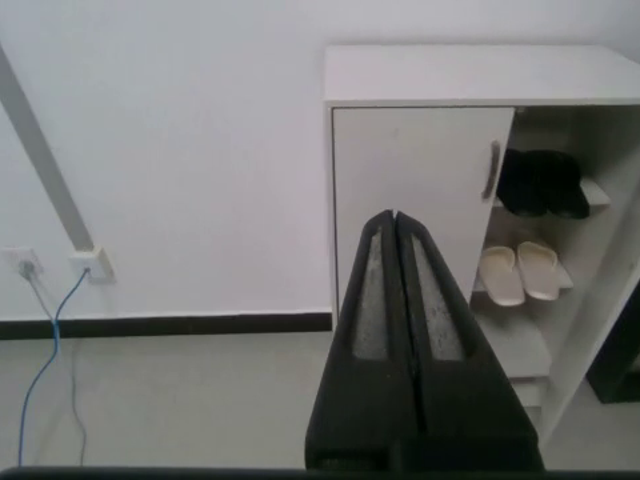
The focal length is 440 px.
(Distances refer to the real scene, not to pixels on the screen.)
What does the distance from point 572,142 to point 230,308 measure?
1023 mm

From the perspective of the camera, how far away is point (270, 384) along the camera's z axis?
49.16 inches

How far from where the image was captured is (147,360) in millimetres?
1330

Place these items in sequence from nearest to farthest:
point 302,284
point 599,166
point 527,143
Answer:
point 599,166 → point 527,143 → point 302,284

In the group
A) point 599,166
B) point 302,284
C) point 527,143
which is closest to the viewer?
point 599,166

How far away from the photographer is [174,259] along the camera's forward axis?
1219 millimetres

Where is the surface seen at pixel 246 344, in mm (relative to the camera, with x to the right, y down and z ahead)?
(-220, 316, 1342)

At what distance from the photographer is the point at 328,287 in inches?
49.89

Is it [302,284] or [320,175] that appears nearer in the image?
[320,175]

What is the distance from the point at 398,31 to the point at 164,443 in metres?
1.126

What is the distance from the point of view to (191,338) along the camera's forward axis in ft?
4.493

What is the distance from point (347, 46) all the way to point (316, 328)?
82.5 cm

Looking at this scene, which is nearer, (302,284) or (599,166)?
(599,166)

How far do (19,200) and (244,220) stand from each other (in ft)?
1.750

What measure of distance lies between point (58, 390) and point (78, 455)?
22.4cm

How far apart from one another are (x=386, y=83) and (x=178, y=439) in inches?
39.91

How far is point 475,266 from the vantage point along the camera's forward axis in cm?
81.9

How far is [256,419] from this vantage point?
46.59 inches

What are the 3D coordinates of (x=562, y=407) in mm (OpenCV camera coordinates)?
(606, 420, 1037)

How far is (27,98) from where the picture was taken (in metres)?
0.960

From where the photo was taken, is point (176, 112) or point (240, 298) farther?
point (240, 298)

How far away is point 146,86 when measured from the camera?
937 mm

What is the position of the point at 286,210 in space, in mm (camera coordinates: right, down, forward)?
(-83, -75, 1115)
